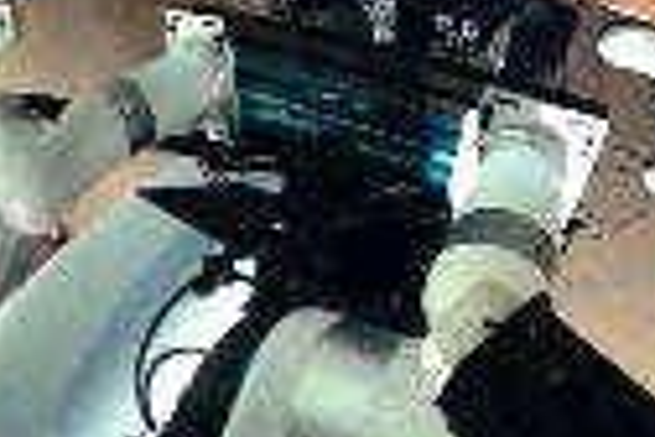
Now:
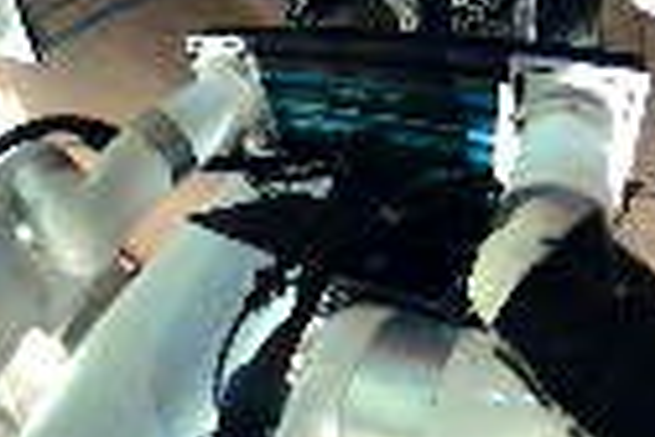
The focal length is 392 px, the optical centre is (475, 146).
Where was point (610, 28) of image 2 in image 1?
[574, 71]
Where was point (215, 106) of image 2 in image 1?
[182, 84]
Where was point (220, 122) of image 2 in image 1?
[185, 100]
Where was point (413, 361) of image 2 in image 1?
[361, 362]
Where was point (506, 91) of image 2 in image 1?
[472, 117]
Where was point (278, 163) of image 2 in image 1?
[235, 152]
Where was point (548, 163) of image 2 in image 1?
[502, 191]
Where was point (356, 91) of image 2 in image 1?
[323, 93]
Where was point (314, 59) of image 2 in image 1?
[287, 55]
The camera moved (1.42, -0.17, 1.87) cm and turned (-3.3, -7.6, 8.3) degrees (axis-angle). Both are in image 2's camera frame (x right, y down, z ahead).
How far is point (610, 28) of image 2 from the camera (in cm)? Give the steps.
Same point in image 1: (574, 71)
Lens distortion: too large to triangulate
Estimated depth ≈ 97.0 cm
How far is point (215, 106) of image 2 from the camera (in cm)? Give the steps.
Same point in image 1: (182, 84)
Lens distortion: too large to triangulate
Estimated depth ≈ 44.4 cm
